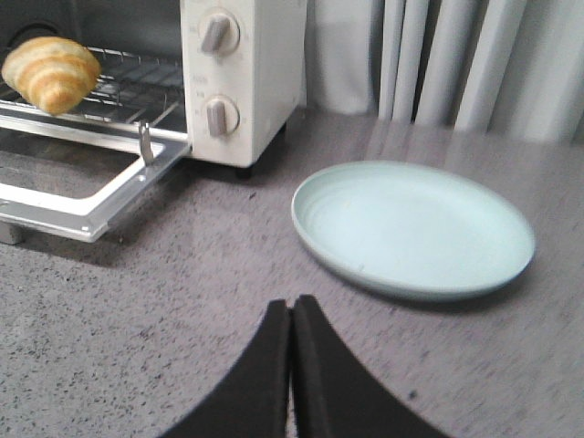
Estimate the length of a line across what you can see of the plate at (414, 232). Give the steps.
Physical size ≈ 19.5 cm
Opposite edges: (292, 201), (529, 261)
Size in pixels = √((529 − 292)² + (261 − 201)²) = 244 px
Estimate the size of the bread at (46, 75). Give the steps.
Physical size ≈ 7.5 cm
Opposite edges: (24, 98), (78, 44)
Size in pixels = √((78 − 24)² + (98 − 44)²) = 76 px
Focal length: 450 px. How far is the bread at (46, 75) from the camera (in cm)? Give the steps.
Depth = focal length × physical size / size in pixels = 450 × 7.5 / 76 = 44.4 cm
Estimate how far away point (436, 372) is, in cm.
27.7
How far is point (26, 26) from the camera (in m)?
0.544
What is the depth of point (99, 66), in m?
0.458
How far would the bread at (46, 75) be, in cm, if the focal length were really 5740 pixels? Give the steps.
Depth = focal length × physical size / size in pixels = 5740 × 7.5 / 76 = 566.4 cm
